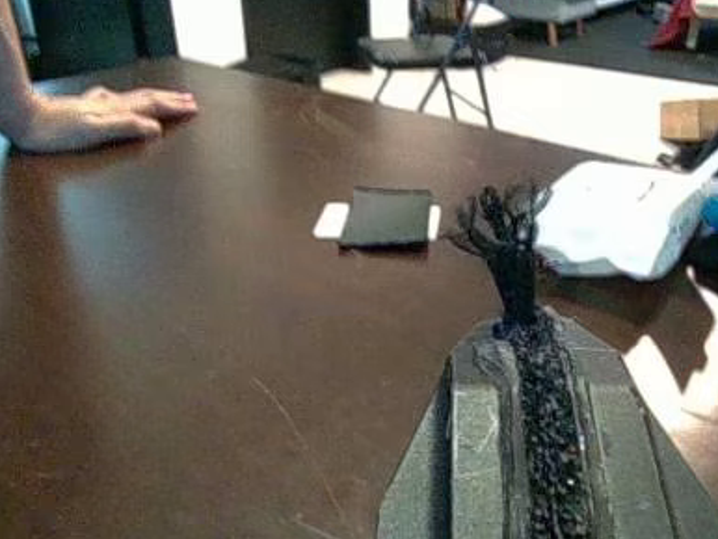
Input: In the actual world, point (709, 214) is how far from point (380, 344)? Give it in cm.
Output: About 22.5 cm
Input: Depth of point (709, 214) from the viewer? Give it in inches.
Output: About 17.2 in
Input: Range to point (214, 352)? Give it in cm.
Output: About 37.5 cm
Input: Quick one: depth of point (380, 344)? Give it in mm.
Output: About 373 mm
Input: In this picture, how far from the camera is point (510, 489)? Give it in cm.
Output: About 7.2 cm
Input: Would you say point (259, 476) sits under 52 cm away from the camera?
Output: Yes
